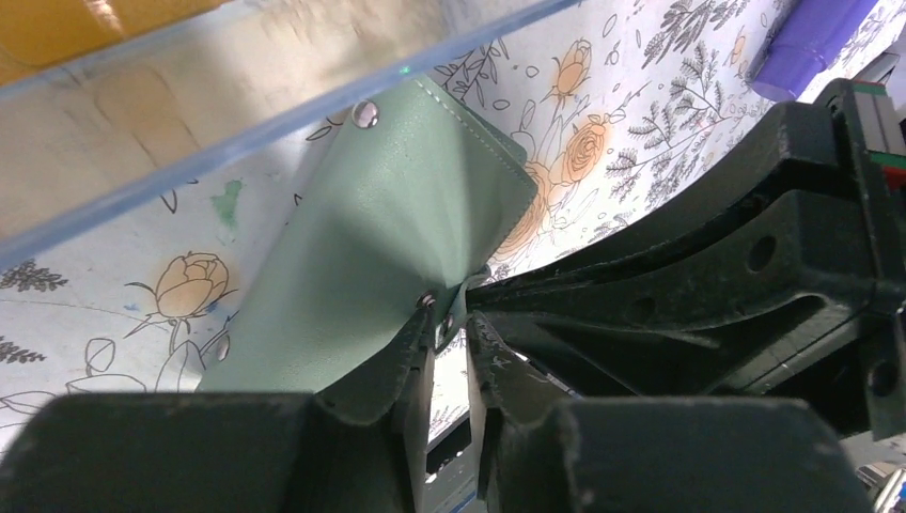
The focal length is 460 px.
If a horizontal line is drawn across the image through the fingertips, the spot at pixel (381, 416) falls below it.
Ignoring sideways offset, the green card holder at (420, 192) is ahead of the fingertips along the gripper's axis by 1.8 cm.
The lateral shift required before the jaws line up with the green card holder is 0.8 cm left.
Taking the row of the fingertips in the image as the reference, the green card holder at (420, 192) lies above it.
